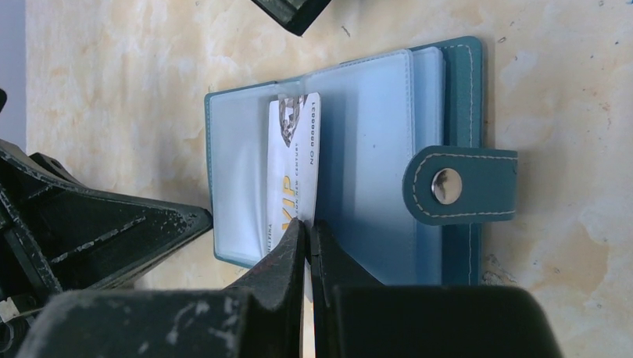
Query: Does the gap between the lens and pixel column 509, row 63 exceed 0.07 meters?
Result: Yes.
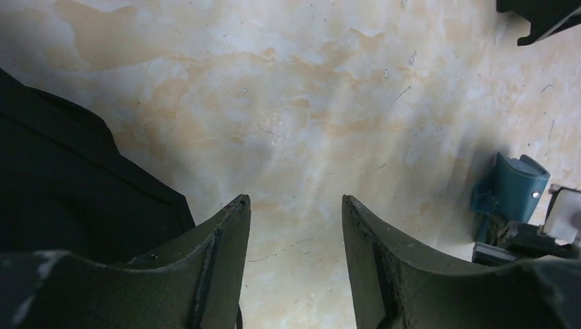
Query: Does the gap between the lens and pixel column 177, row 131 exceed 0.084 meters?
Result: Yes.
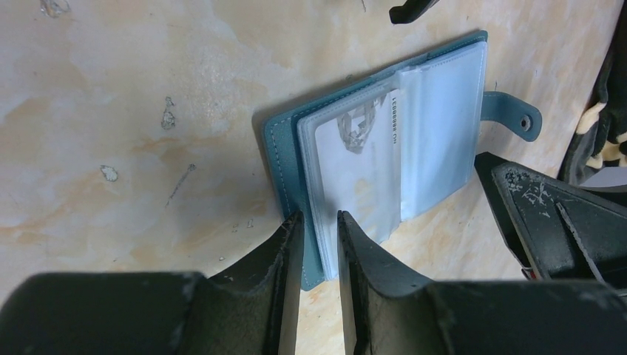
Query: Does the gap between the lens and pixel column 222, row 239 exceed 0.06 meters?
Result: Yes.
